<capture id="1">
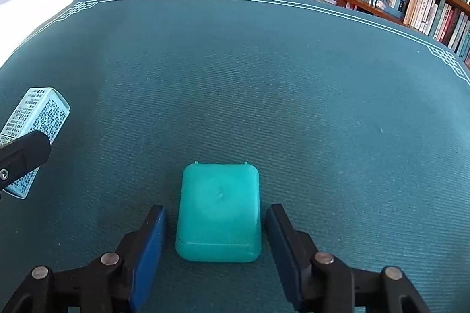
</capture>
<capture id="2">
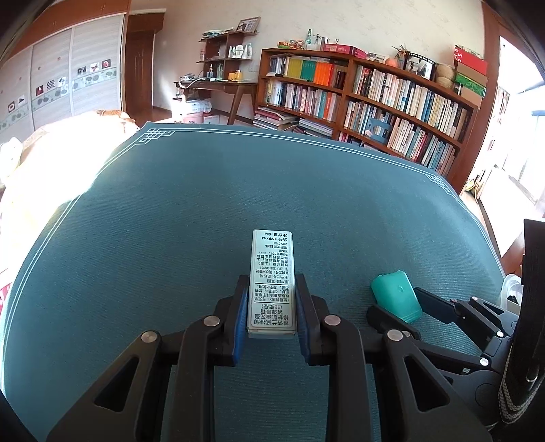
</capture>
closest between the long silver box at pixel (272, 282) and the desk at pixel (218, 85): the long silver box
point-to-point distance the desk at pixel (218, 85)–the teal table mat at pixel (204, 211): 171.1 cm
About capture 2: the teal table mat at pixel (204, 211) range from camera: 20.9 cm
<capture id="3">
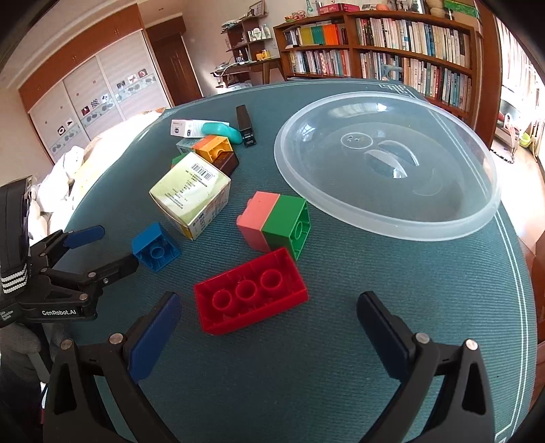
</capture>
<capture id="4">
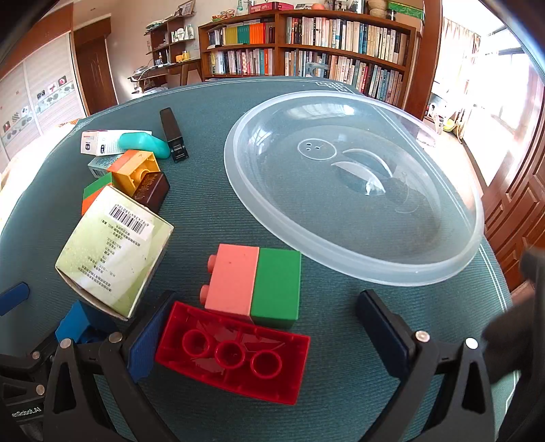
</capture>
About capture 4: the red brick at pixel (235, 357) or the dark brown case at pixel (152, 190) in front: the red brick
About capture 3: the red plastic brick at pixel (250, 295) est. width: 3.5 cm
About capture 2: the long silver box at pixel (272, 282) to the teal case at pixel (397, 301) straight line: 11.2 cm
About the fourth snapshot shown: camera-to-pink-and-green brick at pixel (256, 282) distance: 8.5 cm
